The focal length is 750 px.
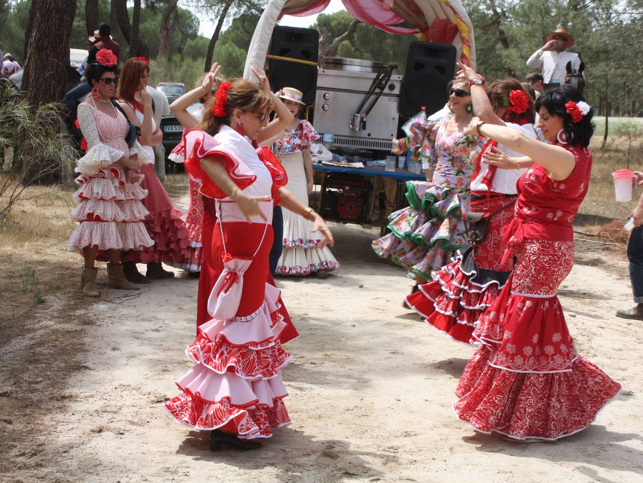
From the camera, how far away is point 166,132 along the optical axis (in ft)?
48.8

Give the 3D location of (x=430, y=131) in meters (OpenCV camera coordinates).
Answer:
(0.97, -0.97, 6.64)

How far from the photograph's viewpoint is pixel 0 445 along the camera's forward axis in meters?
3.60

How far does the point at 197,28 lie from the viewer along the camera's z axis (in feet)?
179

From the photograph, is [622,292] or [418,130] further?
[622,292]

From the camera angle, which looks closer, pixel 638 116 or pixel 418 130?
pixel 418 130

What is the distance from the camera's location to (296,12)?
957 cm

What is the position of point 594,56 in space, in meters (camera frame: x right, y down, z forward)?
(8.15, -5.51, 22.30)

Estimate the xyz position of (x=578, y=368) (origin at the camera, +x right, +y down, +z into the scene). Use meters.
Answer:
(1.41, 0.70, 4.10)

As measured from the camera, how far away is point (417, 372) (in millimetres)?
5193

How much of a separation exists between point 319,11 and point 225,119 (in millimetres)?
6806

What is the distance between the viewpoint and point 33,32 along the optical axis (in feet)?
36.7

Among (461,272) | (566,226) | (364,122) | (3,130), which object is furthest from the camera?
(364,122)

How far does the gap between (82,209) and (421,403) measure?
3287 millimetres

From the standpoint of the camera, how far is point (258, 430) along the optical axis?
3664 millimetres

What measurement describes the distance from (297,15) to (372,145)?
6.48ft

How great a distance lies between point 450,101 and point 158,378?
3.15 metres

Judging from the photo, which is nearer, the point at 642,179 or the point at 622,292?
the point at 642,179

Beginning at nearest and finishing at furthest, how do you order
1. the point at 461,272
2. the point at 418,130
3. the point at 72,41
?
the point at 461,272 < the point at 418,130 < the point at 72,41

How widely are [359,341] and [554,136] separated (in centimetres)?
246

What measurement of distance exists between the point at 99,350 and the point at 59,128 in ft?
20.7

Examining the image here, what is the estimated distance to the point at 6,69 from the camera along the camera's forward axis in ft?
59.1

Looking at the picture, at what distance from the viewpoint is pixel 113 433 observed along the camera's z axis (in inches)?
151
